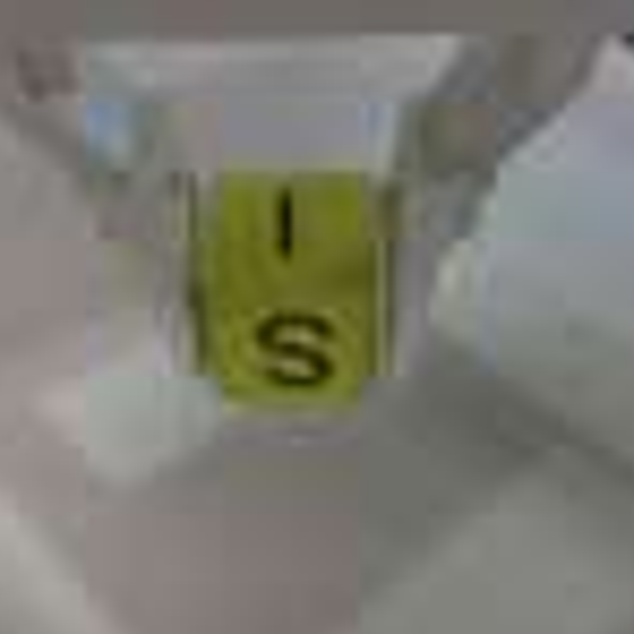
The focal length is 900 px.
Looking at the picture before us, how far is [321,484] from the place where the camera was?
276 mm

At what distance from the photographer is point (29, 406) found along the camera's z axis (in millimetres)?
292

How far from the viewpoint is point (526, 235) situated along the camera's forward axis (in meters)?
0.313

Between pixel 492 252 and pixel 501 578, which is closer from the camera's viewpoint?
pixel 501 578

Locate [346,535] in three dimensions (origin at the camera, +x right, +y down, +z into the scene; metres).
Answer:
(0.009, 0.064, 0.264)

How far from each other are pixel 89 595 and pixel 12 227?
0.119 m

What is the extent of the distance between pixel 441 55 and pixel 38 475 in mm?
208

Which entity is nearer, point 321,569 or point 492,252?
point 321,569

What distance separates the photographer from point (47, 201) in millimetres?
292

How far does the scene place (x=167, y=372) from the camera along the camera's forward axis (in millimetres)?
306

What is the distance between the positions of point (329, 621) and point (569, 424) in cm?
10.6

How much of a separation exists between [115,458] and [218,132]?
11.7 cm

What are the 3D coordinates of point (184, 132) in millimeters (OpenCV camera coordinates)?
(-46, -63, 311)

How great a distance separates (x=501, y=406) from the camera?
30.1 cm

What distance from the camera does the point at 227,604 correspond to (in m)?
0.246

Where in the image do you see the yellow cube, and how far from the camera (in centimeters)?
(287,295), 16.5 centimeters

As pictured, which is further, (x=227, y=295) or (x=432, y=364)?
(x=432, y=364)

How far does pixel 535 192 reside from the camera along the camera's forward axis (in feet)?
1.055
